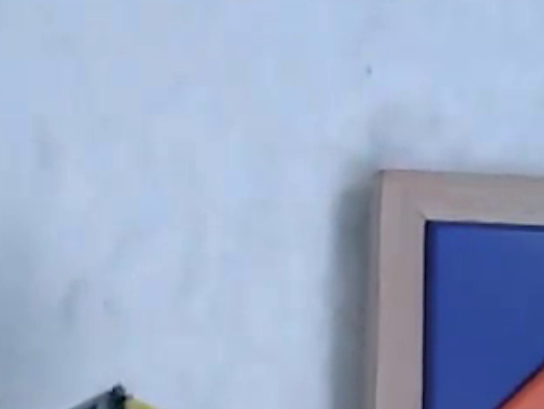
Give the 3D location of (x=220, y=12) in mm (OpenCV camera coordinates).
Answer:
(-11, -40, 168)

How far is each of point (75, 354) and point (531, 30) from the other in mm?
115

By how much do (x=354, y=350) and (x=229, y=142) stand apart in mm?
49

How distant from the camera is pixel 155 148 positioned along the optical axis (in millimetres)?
161

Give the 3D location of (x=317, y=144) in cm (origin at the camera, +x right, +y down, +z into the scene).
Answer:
(0.9, -1.2, 16.5)

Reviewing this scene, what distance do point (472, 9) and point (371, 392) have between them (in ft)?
0.27

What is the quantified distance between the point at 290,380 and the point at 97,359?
39 mm

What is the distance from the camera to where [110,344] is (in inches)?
5.98

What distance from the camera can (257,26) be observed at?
169 mm

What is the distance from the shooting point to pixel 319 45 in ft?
0.56

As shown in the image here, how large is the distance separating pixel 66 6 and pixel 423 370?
0.10 metres

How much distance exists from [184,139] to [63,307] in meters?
0.04

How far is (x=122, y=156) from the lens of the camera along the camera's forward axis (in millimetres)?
160

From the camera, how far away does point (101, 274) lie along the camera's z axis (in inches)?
6.08

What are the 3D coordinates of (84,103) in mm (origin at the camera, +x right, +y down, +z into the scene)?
(-39, -21, 161)

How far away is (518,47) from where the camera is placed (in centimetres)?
17.5

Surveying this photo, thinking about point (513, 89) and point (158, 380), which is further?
point (513, 89)

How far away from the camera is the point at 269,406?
15.4 cm

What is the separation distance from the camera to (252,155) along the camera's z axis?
16.3 cm
